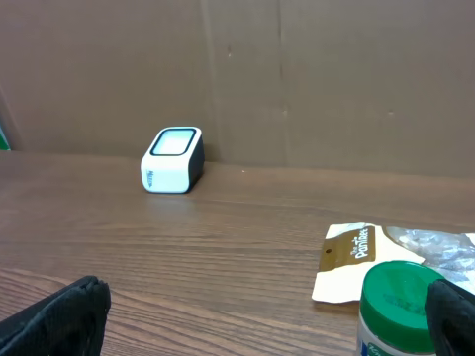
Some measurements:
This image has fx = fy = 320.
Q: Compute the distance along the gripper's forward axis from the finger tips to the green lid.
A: 11.2 cm
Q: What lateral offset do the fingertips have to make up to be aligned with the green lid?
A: 9.1 cm right
